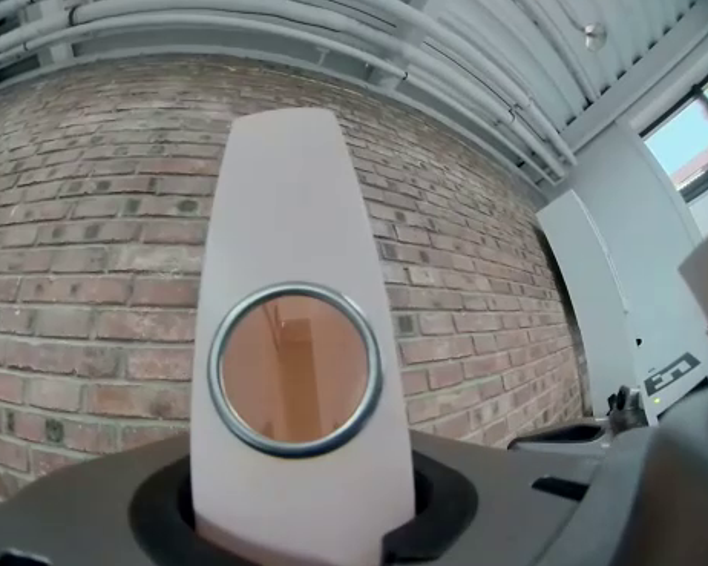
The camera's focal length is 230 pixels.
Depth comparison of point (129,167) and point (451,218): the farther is point (451,218).
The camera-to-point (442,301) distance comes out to 58.1 cm.
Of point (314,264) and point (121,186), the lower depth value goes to point (314,264).
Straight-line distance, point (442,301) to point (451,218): 35.2 cm.
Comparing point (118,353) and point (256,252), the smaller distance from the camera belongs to point (256,252).
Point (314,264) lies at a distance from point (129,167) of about 59.3 cm.
